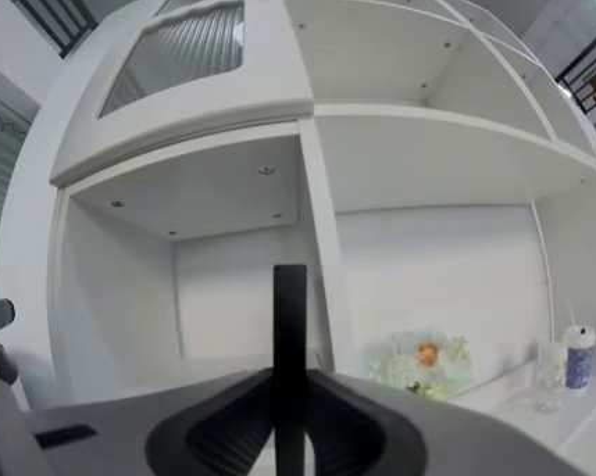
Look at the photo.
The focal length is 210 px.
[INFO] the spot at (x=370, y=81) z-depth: 44.2cm.
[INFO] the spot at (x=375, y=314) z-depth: 35.8cm.
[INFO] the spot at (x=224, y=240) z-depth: 39.2cm.
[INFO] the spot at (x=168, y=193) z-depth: 21.6cm.
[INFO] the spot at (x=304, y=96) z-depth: 15.8cm.
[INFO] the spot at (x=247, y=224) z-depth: 35.4cm.
